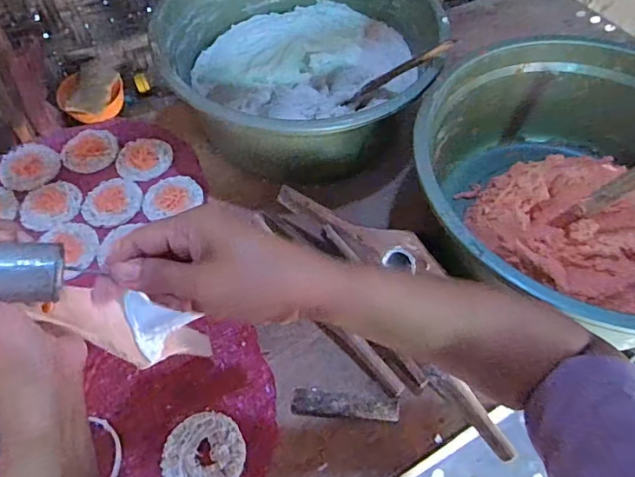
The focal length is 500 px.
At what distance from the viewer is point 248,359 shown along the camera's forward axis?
0.606 meters

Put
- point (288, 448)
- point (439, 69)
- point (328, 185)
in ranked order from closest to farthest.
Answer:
point (288, 448)
point (439, 69)
point (328, 185)

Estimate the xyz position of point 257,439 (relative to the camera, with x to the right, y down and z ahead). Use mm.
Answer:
(-61, 207, 559)

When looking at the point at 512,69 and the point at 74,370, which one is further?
the point at 512,69

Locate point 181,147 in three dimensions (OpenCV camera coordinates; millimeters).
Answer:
(-208, -143, 774)

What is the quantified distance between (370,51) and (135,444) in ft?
2.070

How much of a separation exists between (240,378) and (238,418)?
0.042 m

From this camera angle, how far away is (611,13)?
4.343 feet

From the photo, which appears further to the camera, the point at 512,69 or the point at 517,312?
the point at 512,69

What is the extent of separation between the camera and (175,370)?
606mm

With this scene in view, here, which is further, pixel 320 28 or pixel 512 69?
pixel 320 28

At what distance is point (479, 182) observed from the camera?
0.734m

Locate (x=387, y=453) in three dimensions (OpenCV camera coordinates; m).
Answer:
(0.075, 0.222, 0.554)

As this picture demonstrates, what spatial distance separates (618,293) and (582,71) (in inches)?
12.73

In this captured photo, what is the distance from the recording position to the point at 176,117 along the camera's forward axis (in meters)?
0.844

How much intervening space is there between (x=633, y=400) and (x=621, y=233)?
1.053 feet

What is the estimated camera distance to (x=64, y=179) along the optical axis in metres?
0.744

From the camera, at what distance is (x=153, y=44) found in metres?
0.665

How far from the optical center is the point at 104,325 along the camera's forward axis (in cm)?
39.8

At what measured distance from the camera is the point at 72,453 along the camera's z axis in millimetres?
327

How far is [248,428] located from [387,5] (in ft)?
2.200

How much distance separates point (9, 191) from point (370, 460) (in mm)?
608

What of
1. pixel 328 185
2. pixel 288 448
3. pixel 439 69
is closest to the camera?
pixel 288 448
